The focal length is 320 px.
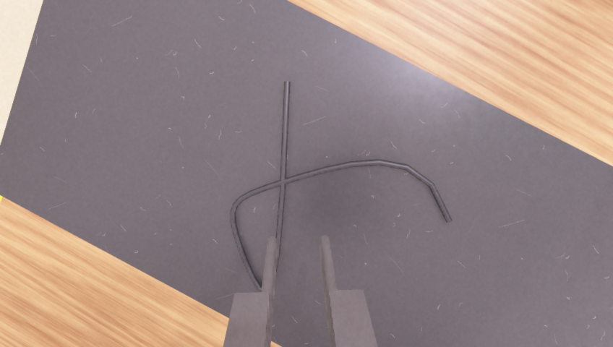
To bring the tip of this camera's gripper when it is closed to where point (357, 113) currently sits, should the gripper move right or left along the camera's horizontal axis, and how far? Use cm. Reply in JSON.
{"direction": "right", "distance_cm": 4.0}

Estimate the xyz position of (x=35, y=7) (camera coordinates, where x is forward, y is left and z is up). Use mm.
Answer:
(487, 419, 256)

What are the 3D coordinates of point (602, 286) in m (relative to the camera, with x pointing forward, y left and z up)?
(0.222, -0.208, -0.080)

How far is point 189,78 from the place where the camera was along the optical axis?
9.06 inches

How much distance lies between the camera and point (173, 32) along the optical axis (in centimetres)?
22.6

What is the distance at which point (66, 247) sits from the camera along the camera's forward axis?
26.5 centimetres

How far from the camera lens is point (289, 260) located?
9.62 inches

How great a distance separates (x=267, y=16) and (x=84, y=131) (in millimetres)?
167

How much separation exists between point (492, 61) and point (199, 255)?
0.834 feet

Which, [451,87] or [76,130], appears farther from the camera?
[76,130]

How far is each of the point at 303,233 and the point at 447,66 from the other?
0.154m

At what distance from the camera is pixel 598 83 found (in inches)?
7.97

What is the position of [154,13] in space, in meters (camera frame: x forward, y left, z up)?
(0.225, 0.109, 0.114)

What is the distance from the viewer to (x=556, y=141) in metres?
0.210

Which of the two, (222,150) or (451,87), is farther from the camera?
(222,150)

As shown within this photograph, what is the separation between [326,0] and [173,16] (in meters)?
0.109

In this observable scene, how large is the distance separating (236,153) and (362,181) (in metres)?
0.095

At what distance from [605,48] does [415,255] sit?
180 mm

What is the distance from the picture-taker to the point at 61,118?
0.246m

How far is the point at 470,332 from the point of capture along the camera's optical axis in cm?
23.8

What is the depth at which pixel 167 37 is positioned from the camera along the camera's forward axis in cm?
22.7

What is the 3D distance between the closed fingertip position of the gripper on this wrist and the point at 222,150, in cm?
9.9

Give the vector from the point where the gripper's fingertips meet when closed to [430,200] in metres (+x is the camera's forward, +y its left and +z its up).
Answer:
(0.044, -0.093, 0.021)
